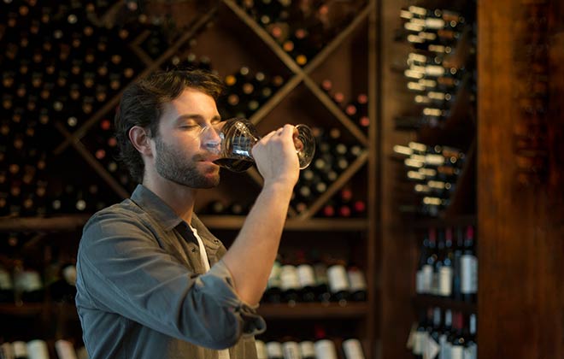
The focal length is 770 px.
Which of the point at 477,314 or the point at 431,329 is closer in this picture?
the point at 477,314

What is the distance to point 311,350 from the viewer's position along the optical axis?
3.35m

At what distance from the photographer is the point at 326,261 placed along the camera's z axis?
359 cm

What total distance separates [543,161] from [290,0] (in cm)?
135

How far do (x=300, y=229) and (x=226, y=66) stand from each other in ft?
2.85

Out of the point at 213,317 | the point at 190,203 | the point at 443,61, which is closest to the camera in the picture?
the point at 213,317

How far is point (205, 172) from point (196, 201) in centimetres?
217

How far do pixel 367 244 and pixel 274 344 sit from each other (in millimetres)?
619

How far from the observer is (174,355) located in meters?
1.23

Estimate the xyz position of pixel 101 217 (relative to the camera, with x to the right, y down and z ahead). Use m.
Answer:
(-0.29, 0.06, 1.25)

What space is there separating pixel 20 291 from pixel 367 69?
1820mm

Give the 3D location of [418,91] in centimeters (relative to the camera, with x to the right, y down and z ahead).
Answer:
(61, -40, 346)

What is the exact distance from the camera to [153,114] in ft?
4.66

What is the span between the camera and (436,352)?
311 centimetres

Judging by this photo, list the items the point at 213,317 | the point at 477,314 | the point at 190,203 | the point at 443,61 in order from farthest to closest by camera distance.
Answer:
the point at 443,61 → the point at 477,314 → the point at 190,203 → the point at 213,317

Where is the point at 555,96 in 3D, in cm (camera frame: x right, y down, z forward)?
(101, -31, 286)

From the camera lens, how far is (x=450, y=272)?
3123 millimetres

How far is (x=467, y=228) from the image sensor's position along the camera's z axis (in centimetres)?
312

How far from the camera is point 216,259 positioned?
4.95 feet

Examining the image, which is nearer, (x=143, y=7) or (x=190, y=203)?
(x=190, y=203)

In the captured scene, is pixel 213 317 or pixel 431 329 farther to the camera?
pixel 431 329

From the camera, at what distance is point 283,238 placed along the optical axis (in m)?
3.67

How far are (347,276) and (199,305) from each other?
2.49m
